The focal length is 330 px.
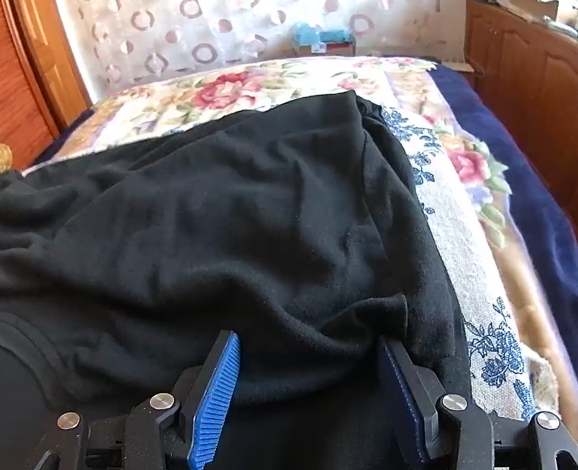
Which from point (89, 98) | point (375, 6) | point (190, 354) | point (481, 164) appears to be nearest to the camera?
point (190, 354)

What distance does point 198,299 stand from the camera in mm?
121

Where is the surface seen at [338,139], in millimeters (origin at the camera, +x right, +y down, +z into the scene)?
(26, -52, 173)

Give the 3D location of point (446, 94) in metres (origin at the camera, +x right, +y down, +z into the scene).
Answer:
(0.467, -0.432, 0.852)

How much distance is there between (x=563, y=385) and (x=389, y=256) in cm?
37.2

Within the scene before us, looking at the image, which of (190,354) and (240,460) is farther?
(190,354)

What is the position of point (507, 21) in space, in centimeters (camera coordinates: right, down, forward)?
(97.7, -101.3, 103.1)

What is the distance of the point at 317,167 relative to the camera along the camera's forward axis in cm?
16.3

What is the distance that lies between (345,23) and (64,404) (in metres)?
1.958

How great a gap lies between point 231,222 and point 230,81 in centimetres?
109.8

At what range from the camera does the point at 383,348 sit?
0.097 meters

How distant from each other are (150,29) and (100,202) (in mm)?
1997

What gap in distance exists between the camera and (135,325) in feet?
0.407

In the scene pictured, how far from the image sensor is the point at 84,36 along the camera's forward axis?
152.9cm

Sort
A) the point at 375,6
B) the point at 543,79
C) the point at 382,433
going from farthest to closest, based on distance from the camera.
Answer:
1. the point at 375,6
2. the point at 543,79
3. the point at 382,433

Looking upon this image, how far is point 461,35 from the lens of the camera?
148.4cm

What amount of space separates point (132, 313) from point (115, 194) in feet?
0.247

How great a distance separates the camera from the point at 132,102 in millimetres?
1093

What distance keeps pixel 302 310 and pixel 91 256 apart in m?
0.110

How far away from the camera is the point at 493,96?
137.5 cm

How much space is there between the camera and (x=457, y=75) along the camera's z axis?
3.230 feet

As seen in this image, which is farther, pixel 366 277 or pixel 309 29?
pixel 309 29
